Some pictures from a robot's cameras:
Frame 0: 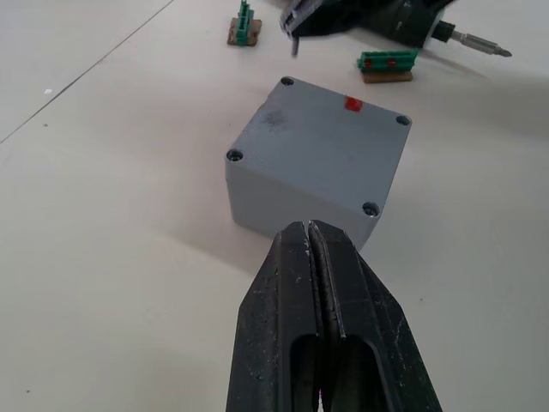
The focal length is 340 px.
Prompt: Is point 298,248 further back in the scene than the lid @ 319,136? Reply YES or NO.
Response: NO

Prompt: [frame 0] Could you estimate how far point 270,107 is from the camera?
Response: In camera coordinates, point 270,107 has a depth of 17.5cm.

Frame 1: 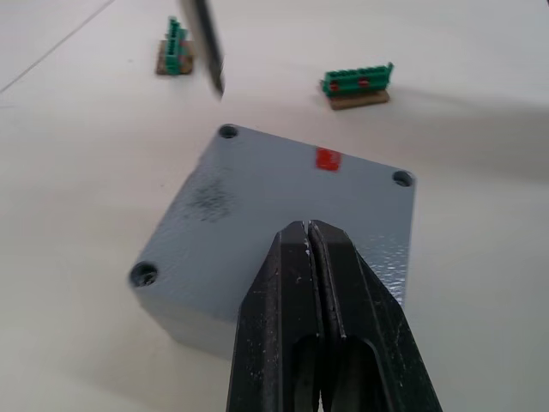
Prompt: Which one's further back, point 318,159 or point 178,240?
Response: Of point 318,159 and point 178,240, the one sitting further away is point 318,159.

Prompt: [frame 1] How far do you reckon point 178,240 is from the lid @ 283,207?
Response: The Euclidean distance from point 178,240 to the lid @ 283,207 measures 3.4cm.

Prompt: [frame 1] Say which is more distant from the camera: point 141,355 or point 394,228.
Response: Given point 141,355 and point 394,228, the farther one from the lens is point 141,355.

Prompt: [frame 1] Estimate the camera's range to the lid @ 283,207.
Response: The camera depth at the lid @ 283,207 is 10.9cm.

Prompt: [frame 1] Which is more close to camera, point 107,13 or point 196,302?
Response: Depth-wise, of point 107,13 and point 196,302, the nearer is point 196,302.

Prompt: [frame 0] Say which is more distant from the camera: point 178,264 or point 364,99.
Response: Depth comparison of point 178,264 and point 364,99: the farther is point 364,99.

